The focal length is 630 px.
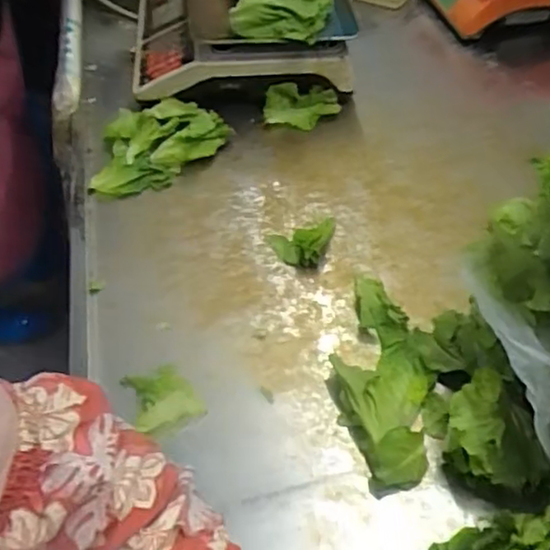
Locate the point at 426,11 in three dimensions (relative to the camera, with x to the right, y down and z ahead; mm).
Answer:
(262, -456, 1065)

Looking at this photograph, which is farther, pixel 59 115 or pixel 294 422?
pixel 59 115

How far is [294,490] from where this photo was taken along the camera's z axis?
56.1cm

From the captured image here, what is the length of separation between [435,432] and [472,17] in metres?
0.697

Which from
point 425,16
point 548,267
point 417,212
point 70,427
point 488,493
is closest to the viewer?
point 70,427

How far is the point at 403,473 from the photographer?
54.7cm

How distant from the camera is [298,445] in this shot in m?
0.585

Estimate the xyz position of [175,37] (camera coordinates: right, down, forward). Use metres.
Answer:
(-0.139, -0.333, 0.876)

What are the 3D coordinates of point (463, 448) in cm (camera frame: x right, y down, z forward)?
(15.6, 14.3, 53.0)

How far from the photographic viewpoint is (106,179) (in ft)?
2.606

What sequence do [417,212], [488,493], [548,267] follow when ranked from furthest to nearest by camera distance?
1. [417,212]
2. [488,493]
3. [548,267]

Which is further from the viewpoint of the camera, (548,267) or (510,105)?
(510,105)

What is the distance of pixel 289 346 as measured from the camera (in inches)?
25.72

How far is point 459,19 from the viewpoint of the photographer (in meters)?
0.991

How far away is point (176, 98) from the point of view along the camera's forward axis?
34.13 inches

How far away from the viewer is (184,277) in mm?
710

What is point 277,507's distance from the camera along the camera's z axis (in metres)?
0.552

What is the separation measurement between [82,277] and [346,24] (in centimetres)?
47.6

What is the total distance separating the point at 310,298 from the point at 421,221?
0.187m

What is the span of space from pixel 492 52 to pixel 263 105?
0.406 m

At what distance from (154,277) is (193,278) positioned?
1.69 inches

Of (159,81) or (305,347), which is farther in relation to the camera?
(159,81)

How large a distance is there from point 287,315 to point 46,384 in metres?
0.344
